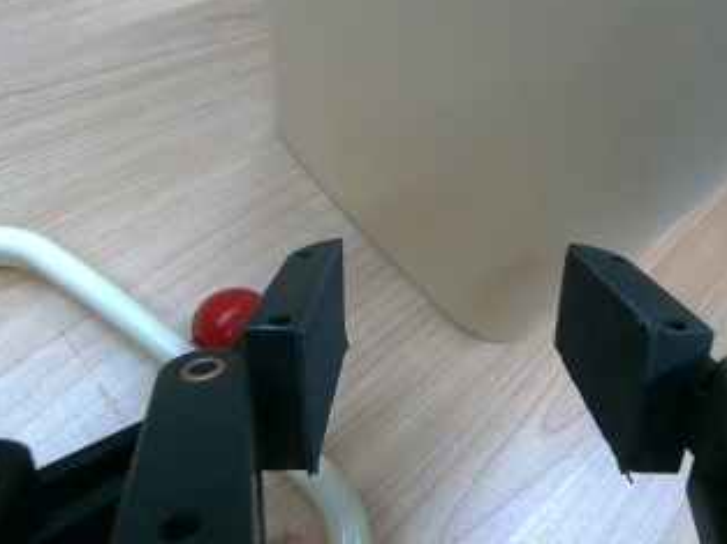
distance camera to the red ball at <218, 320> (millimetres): 141
